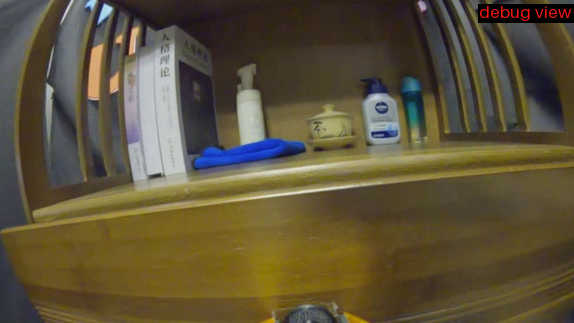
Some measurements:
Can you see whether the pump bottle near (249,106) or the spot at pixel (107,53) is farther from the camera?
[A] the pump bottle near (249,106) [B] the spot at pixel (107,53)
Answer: A
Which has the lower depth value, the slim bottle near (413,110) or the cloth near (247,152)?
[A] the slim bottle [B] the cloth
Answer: B
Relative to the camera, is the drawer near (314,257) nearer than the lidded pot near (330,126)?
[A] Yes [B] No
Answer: A
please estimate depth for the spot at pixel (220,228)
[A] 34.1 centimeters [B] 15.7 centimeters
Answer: B
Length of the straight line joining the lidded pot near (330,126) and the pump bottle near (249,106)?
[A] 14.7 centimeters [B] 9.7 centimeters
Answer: A
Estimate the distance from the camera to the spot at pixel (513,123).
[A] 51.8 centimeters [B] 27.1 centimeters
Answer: B
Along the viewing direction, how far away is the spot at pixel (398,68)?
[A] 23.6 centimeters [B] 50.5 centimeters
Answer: B
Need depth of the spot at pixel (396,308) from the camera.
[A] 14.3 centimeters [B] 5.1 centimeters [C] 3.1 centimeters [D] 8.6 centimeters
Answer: A
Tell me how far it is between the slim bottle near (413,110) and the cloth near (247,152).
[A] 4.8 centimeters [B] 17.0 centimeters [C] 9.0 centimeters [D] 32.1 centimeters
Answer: D
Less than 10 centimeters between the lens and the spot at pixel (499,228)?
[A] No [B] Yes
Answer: A
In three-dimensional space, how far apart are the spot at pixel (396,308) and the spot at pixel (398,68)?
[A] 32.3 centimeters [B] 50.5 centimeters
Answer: B
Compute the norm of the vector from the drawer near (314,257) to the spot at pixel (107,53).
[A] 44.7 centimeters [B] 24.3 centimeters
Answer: A
